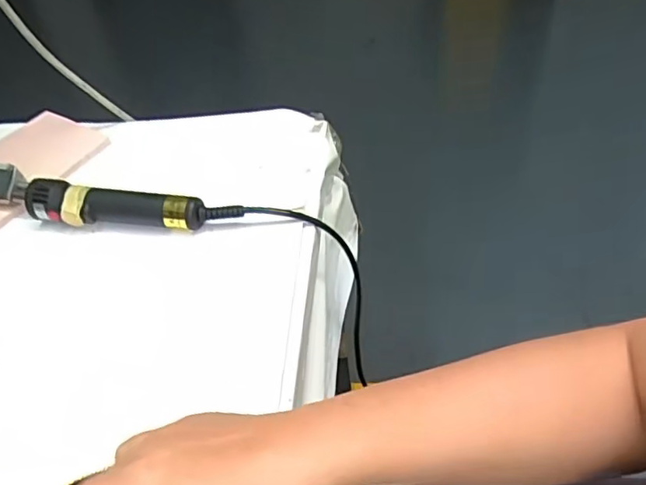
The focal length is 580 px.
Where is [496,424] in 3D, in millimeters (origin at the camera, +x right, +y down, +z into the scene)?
(96, 100, 312)

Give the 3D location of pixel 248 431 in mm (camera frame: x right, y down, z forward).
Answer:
(-40, 101, 306)

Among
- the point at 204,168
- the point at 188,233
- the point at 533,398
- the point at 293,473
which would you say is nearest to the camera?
the point at 293,473

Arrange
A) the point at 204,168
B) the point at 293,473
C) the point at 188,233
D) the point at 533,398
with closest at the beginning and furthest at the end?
the point at 293,473 → the point at 533,398 → the point at 188,233 → the point at 204,168

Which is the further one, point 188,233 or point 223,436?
point 188,233

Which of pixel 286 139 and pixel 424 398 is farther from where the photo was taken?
pixel 286 139

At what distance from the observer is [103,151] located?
61.8 cm

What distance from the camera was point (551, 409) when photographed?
31.4 cm

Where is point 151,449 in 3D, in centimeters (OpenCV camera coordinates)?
(-8.8, 10.7, 29.8)

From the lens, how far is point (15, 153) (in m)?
0.660

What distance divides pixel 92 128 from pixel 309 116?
0.786 ft

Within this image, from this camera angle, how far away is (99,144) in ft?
2.088

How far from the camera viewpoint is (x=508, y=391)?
0.321 m

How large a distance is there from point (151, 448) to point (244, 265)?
25.4 centimetres

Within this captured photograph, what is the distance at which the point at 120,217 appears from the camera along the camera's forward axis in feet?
1.716

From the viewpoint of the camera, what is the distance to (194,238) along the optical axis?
0.521m

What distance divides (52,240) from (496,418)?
0.418 meters

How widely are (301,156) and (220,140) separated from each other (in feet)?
0.299

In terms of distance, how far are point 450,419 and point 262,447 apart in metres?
0.103

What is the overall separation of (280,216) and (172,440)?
0.840 feet

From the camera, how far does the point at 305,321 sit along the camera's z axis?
565 mm

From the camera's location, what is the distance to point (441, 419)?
311 millimetres
